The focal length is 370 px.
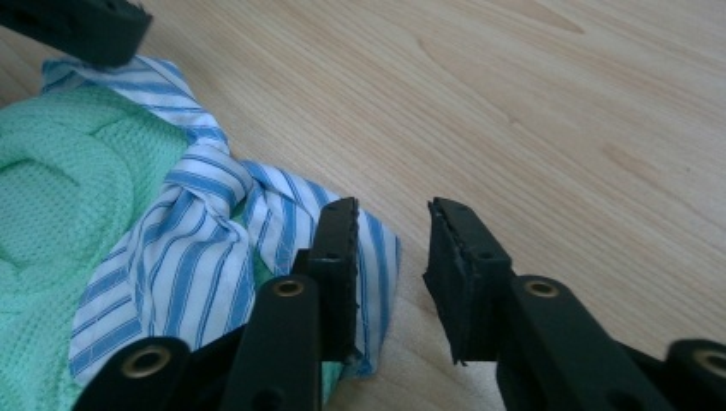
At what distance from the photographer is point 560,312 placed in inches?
2.40

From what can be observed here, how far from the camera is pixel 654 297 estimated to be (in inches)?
4.67

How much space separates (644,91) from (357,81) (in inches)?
4.70

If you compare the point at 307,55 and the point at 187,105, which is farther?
the point at 307,55

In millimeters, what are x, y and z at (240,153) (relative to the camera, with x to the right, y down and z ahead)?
(-48, -20, 147)

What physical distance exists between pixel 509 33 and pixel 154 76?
0.15m

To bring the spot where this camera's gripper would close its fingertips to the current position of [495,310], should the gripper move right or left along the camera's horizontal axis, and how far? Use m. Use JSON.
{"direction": "right", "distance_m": 0.017}

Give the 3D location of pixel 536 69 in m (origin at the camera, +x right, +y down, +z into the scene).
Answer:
(0.075, -0.059, 0.160)

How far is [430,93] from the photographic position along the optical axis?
0.16 metres

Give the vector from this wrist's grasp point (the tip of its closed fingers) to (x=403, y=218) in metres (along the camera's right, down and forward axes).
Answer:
(0.006, -0.002, 0.021)

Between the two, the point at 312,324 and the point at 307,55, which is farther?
the point at 307,55

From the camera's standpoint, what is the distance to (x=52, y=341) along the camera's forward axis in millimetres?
109

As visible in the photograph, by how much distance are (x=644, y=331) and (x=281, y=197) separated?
11.9cm

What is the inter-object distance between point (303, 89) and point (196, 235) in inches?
3.04

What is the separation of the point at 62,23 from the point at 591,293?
17.8 cm

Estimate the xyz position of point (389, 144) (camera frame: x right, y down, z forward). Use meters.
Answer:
(0.011, -0.024, 0.147)

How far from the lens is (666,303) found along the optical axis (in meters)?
0.12

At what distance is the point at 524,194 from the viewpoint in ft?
0.44

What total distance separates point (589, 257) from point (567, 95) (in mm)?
70

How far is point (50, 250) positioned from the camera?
119 millimetres

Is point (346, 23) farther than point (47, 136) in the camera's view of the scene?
Yes

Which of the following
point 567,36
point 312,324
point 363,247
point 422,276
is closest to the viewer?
point 312,324

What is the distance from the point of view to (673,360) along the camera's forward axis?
0.185 feet

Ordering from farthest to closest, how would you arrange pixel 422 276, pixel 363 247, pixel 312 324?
pixel 422 276 → pixel 363 247 → pixel 312 324

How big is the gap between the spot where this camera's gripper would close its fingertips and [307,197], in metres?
0.03

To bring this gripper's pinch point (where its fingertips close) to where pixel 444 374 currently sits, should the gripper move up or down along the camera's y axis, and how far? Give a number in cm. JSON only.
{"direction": "down", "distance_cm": 4.4}

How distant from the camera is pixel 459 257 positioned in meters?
0.08
